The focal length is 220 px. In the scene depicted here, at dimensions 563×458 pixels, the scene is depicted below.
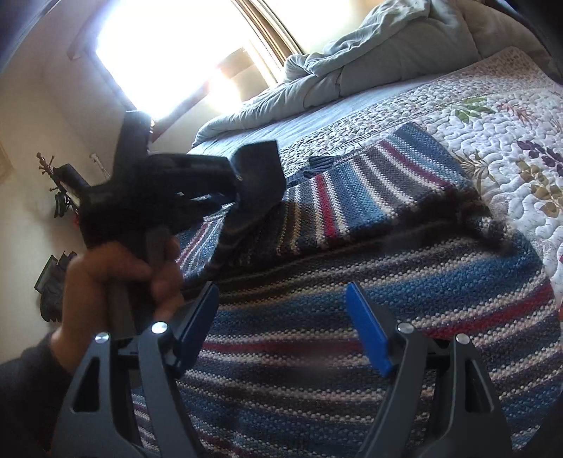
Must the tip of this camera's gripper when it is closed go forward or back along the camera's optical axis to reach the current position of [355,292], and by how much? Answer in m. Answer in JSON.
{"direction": "back", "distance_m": 0.034}

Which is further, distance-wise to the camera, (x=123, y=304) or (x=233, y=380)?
(x=233, y=380)

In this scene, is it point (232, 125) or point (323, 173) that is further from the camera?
point (232, 125)

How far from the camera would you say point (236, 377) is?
5.99 inches

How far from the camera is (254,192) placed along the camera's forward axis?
0.822 feet

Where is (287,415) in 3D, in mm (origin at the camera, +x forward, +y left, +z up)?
(112, -3, -130)

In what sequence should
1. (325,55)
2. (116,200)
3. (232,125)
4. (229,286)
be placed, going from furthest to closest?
(232,125)
(325,55)
(229,286)
(116,200)

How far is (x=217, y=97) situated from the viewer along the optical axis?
1.638 meters

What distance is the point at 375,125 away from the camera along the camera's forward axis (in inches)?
13.24

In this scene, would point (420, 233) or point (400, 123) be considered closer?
point (420, 233)

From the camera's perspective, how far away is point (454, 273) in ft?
0.386

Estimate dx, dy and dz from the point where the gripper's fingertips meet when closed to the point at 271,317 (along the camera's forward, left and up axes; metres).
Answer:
(0.056, 0.012, -0.041)

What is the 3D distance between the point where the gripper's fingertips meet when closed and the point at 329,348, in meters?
0.058

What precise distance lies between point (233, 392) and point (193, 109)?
2202 millimetres

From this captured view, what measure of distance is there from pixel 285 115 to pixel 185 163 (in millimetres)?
734

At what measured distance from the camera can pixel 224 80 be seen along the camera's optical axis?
152.9cm

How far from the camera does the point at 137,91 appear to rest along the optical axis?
5.022 ft

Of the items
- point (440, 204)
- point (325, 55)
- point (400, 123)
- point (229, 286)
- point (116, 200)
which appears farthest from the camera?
point (325, 55)

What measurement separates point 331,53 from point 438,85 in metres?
0.433

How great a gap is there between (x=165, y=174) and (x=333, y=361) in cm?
18.1

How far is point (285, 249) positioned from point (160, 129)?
2344 millimetres

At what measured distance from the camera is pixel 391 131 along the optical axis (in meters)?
0.294

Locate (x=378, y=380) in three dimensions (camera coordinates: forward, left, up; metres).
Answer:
(0.101, -0.059, -0.092)

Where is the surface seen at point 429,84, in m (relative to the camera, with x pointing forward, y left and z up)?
(0.326, -0.339, 0.340)

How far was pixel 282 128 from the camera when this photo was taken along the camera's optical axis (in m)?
0.691

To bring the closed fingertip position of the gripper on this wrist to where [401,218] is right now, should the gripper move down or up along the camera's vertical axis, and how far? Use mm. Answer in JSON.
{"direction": "up", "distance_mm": 47}

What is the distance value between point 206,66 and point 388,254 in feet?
7.045
